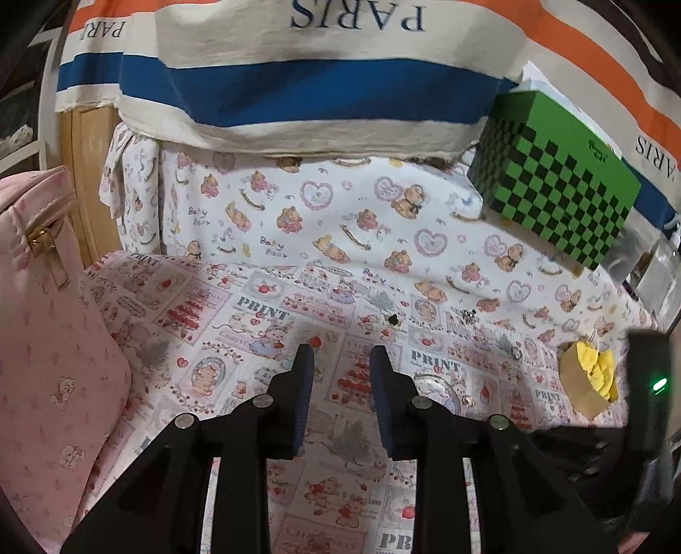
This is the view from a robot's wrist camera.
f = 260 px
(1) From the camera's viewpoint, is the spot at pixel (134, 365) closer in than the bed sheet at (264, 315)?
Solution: Yes.
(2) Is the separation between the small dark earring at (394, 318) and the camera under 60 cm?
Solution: Yes.
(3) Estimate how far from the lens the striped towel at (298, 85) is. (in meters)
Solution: 0.178 m.
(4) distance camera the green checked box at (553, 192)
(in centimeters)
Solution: 17.5 cm.
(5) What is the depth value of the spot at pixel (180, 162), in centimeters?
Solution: 27.0 cm.
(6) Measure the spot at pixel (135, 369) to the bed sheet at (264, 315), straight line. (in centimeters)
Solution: 13.2 cm.
